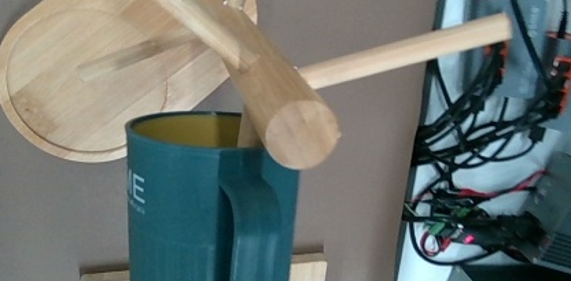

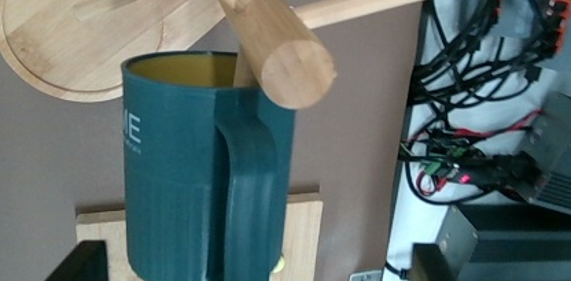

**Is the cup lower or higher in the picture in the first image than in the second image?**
Lower

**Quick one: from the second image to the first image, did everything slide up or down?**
Down

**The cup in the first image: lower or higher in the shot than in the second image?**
Lower

